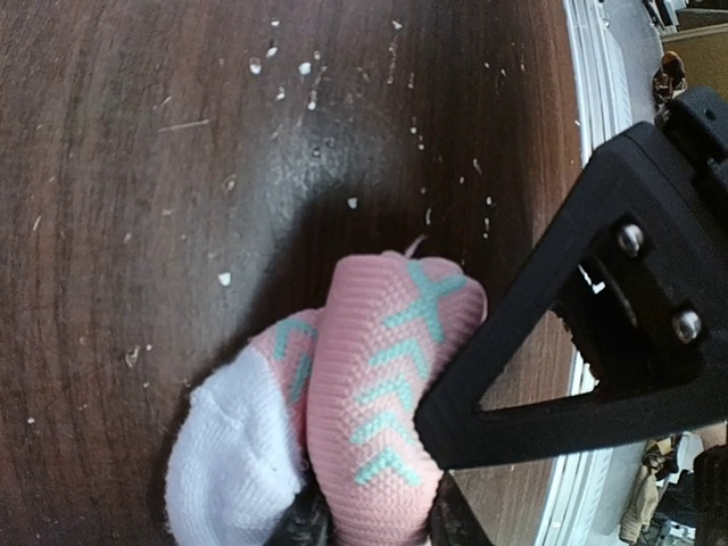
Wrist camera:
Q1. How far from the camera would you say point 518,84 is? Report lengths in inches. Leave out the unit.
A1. 6.3

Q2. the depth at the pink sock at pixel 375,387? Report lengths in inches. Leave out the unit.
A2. 3.0

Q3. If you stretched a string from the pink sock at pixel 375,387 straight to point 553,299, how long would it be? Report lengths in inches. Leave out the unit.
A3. 1.6

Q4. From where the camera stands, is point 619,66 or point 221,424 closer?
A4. point 221,424

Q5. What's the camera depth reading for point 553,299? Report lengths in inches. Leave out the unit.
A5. 2.9

